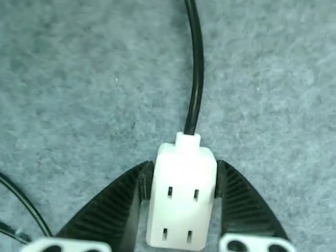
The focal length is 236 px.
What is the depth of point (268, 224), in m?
0.08
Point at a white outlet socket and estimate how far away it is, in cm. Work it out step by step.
Position in the image: (181, 209)
Endpoints: (151, 187), (214, 195)
Apparent span = √((214 − 151)² + (195 − 187)²) = 64 px
Actual span ≈ 2.9 cm
Depth = focal length × actual span ÷ apparent span = 236 × 2.9 ÷ 64 = 10.7 cm
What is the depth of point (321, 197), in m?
0.12
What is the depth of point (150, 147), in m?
0.12
